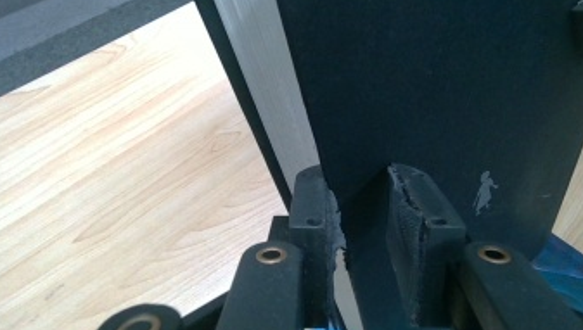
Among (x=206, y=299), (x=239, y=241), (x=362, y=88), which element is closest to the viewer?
(x=362, y=88)

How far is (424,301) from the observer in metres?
0.070

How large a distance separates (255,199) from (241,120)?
0.084m

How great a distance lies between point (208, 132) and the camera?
0.348 meters

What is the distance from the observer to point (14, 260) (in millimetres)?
291

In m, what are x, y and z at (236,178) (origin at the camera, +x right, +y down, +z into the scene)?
(-0.046, 0.012, 0.321)

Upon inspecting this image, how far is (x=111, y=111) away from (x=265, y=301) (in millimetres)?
354

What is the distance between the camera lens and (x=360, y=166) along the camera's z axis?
3.59 inches

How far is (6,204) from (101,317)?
130 mm

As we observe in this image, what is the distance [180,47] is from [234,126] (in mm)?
123

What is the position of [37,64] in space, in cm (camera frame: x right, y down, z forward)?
(-78.8, -31.2, 123.5)

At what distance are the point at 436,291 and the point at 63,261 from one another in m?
0.299

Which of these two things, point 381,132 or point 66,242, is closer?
point 381,132

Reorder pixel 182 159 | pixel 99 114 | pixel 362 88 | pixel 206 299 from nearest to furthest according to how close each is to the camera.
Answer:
pixel 362 88
pixel 206 299
pixel 182 159
pixel 99 114

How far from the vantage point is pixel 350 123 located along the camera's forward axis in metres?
0.085

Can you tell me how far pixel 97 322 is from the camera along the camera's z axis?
0.869 ft

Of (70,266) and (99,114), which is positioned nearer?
(70,266)

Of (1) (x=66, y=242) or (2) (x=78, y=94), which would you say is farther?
(2) (x=78, y=94)

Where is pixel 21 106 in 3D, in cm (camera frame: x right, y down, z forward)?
(-25.0, -5.5, 36.9)

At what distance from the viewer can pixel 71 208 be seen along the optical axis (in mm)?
312

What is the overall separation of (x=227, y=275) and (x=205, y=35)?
0.265 metres

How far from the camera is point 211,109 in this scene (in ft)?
1.186

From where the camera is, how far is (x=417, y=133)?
0.319ft
